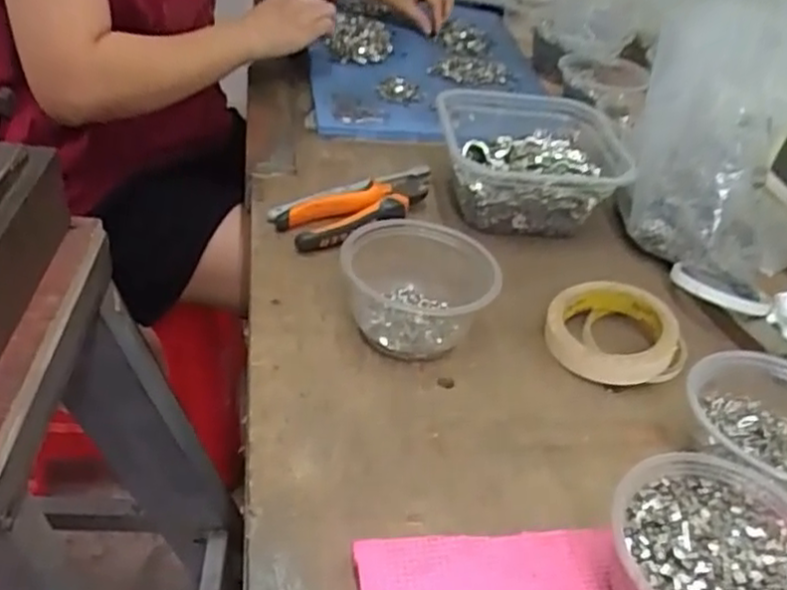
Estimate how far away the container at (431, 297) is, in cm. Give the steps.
Endpoints: (344, 281), (502, 281)
Physical size ≈ 12.1 cm
Size in pixels = 502 − 344 = 158 px
Focal length ≈ 730 px
Distance = focal length × physical size / size in pixels = 730 × 12.1 / 158 = 55.9 cm
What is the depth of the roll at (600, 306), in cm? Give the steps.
Endpoints: (544, 337), (683, 338)
Physical size ≈ 11.0 cm
Size in pixels = √((683 − 544)² + (338 − 337)²) = 139 px
Distance = focal length × physical size / size in pixels = 730 × 11.0 / 139 = 57.8 cm
